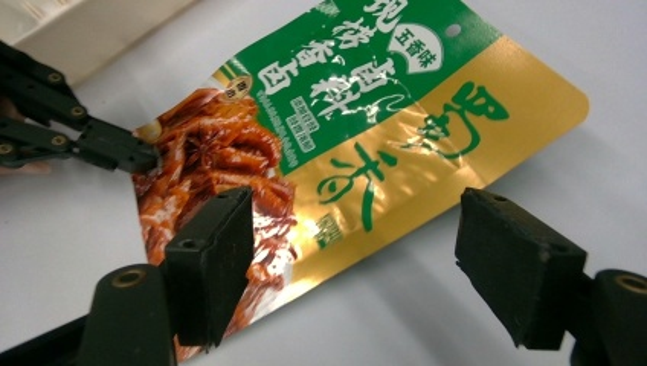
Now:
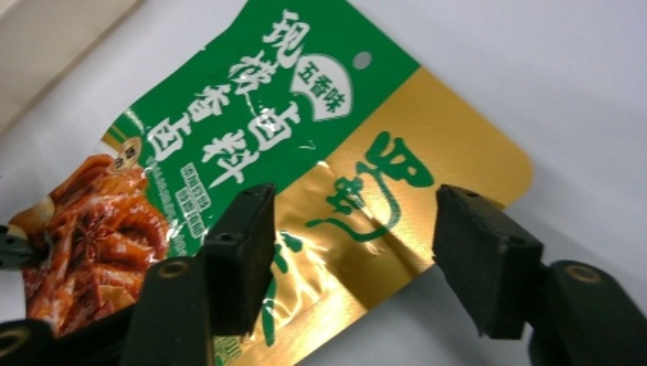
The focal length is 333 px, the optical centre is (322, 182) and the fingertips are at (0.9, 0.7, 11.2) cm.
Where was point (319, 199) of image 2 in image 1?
[411, 129]
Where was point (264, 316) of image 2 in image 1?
[365, 208]
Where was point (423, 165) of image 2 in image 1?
[501, 105]
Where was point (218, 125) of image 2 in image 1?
[323, 71]
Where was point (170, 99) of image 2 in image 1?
[277, 48]
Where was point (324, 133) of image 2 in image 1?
[416, 82]
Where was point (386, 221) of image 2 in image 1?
[467, 146]
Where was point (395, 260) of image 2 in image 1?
[473, 173]
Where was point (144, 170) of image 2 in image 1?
[255, 100]
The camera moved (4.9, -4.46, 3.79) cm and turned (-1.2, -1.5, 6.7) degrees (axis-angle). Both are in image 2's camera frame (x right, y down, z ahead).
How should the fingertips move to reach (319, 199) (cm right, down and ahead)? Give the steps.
Same point in image 1: (411, 129)
Lens distortion: small
With the camera's turn undone = (411, 129) rotated by (1.2, 1.5, -6.7) degrees = (413, 111)
Shift in x = 413 - 319 = 94 px
Pixels from centre = 413 - 322 = 91 px
Depth = (focal length * move right - pixels from centre * move ahead) / shift = (333 * 4.9 - 91 * 3.79) / 94 = (1631.7 - 344.89) / 94 = 1286.81 / 94 = 13.7 cm
Right of the camera = (x - centre x) * depth / focal length = (319 - 322) * 13.7 / 333 = -0.1 cm
Down from the camera = (y - centre y) * depth / focal length = (199 - 182) * 13.7 / 333 = 0.7 cm
From the fingertips = (right, down, depth) - fingertips = (-0.1, 0.7, 13.7) - (0.9, 0.7, 11.2) = (-1.0, 0.0, 2.5) cm
Would the fingertips close on that exact spot? no
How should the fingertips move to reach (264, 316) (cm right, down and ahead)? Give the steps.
Same point in image 1: (365, 208)
Lens distortion: small
With the camera's turn undone = (365, 208) rotated by (1.2, 1.5, -6.7) degrees = (376, 195)
Shift in y = 195 - 316 = -121 px
Pixels from centre = 195 - 182 = 13 px
Depth = (focal length * move down - pixels from centre * move ahead) / shift = (333 * (-4.46) - 13 * 3.79) / (-121) = (-1485.18 - 49.27) / (-121) = -1534.45 / (-121) = 12.7 cm
Right of the camera = (x - centre x) * depth / focal length = (264 - 322) * 12.7 / 333 = -2.2 cm
Down from the camera = (y - centre y) * depth / focal length = (316 - 182) * 12.7 / 333 = 5.1 cm
From the fingertips = (right, down, depth) - fingertips = (-2.2, 5.1, 12.7) - (0.9, 0.7, 11.2) = (-3.1, 4.4, 1.5) cm
Would the fingertips close on that exact spot? no
